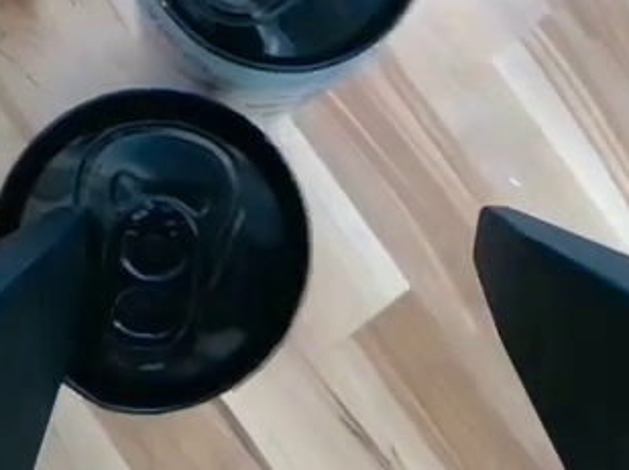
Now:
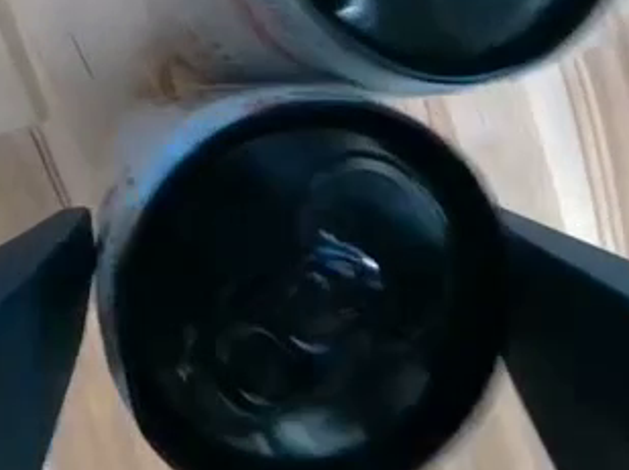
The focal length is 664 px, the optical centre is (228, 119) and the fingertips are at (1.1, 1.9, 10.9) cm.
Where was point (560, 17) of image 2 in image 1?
out of view
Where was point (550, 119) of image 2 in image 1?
[529, 89]
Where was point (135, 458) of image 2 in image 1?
out of view
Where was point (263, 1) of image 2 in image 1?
[186, 49]
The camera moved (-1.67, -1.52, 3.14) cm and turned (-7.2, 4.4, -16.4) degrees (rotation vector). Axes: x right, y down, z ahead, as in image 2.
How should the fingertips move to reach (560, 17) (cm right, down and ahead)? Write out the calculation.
In image 1: out of view, so can't triangulate
Depth by eye ≈ 9.0 cm
Right of the camera = (x − centre x) × depth / focal length = (560 − 228) × 9.0 / 664 = 4.5 cm
Down from the camera = (y − centre y) × depth / focal length = (17 − 119) × 9.0 / 664 = -1.4 cm
From the fingertips = (right, down, depth) − fingertips = (4.5, -1.4, 9.0) − (1.1, 1.9, 10.9) = (3.4, -3.3, -1.9) cm
Between the fingers? no
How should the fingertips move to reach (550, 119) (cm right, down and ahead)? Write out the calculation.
In image 1: (529, 89)
Lens distortion: small
Without the rotation = (529, 89) rotated by (7.2, -4.4, 16.4) degrees = (480, 85)
Shift in x = 480 − 550 = -70 px
Pixels from centre = 480 − 228 = 252 px
Depth = (focal length × move right − pixels from centre × move ahead) / shift = (664 × (-1.67) − 252 × 3.14) / (-70) = (-1108.88 − 791.28) / (-70) = -1900.16 / (-70) = 27.1 cm
Right of the camera = (x − centre x) × depth / focal length = (550 − 228) × 27.1 / 664 = 13.1 cm
Down from the camera = (y − centre y) × depth / focal length = (119 − 119) × 27.1 / 664 = 0.0 cm
From the fingertips = (right, down, depth) − fingertips = (13.1, 0.0, 27.1) − (1.1, 1.9, 10.9) = (12.0, -1.9, 16.2) cm
Between the fingers? no
